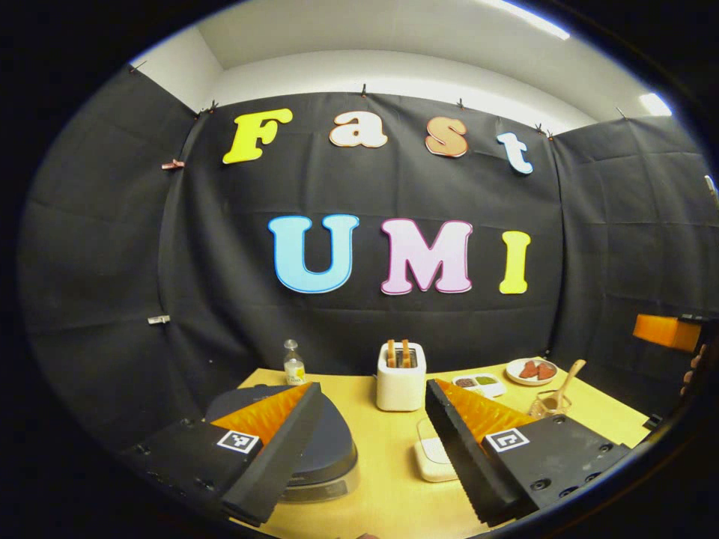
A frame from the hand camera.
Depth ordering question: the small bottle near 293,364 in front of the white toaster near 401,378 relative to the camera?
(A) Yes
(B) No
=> (B) No
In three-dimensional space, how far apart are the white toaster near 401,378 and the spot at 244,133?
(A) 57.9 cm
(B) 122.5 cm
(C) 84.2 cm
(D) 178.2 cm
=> (B) 122.5 cm
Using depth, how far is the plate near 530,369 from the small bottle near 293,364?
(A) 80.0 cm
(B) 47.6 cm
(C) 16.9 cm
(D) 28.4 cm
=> (A) 80.0 cm
